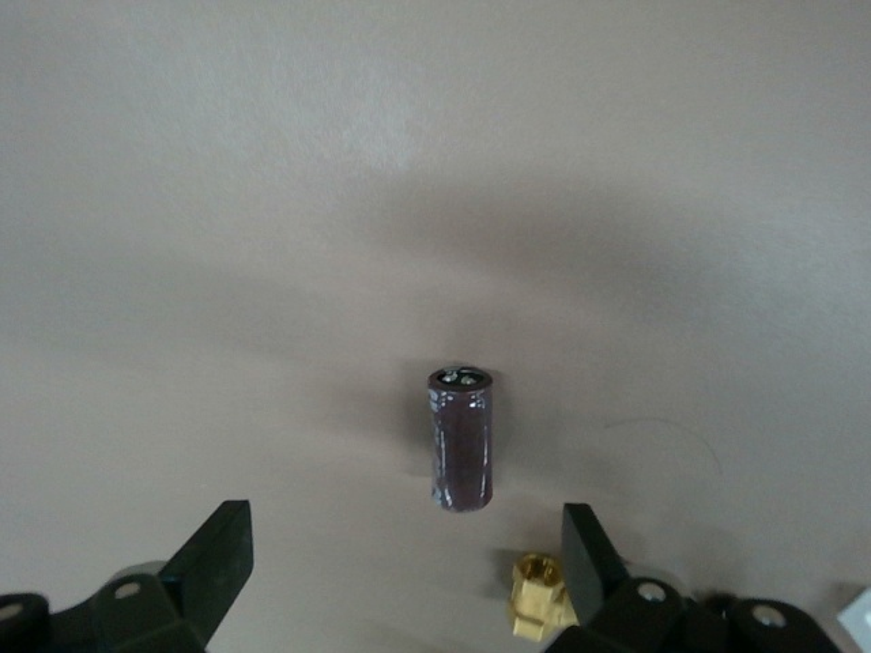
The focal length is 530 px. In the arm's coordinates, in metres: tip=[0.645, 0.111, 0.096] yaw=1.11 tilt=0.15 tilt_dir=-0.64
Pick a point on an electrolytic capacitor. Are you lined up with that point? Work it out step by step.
Electrolytic capacitor: at (460, 391)
Spot straight below the gripper: (424, 409)
Offset right in the image ≈ 0.018 m
Offset up in the image ≈ 0.020 m
Image right, in the arm's axes = (cos(yaw), sin(yaw)) = (cos(1.11), sin(1.11)) = (0.445, 0.896)
Image up, in the arm's axes = (-sin(yaw), cos(yaw)) = (-0.896, 0.445)
Move = offset right × image right + offset up × image up = 0.018 × (0.445, 0.896) + 0.020 × (-0.896, 0.445) = (-0.010, 0.025) m
Goal = tip + move = (0.645, 0.111) + (-0.010, 0.025) = (0.635, 0.136) m
Length of the move = √((-0.010)² + 0.025²) = 0.027 m
Lined up (within 0.02 m)? 0.027 ≥ 0.02, so no
